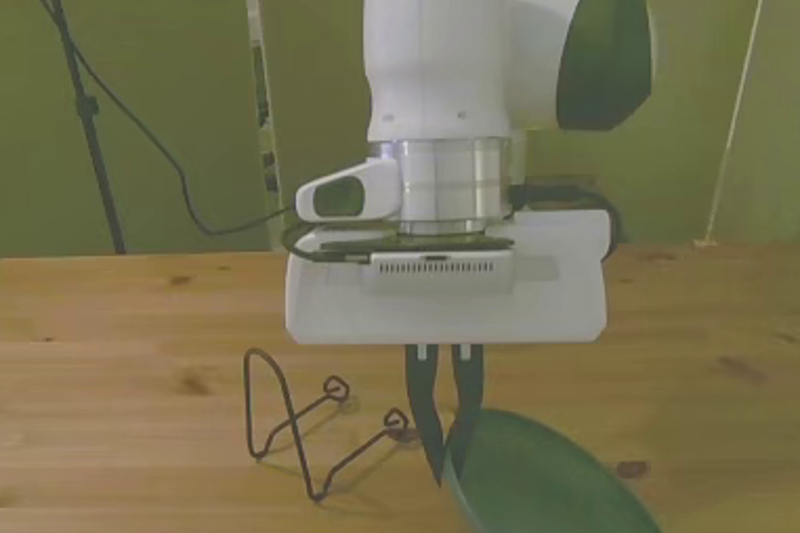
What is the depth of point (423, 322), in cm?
50.1
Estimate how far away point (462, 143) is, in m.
0.454
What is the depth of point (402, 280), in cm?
49.8
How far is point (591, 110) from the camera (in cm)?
51.8
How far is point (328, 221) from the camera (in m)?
0.484
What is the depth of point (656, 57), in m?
0.514
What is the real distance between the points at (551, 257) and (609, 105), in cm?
10.8
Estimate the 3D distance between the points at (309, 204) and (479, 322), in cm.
12.5
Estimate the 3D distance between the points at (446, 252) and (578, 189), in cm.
8.7
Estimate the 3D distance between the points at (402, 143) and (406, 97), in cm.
2.6
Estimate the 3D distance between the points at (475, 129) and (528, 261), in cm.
8.7
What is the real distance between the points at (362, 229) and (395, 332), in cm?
6.8
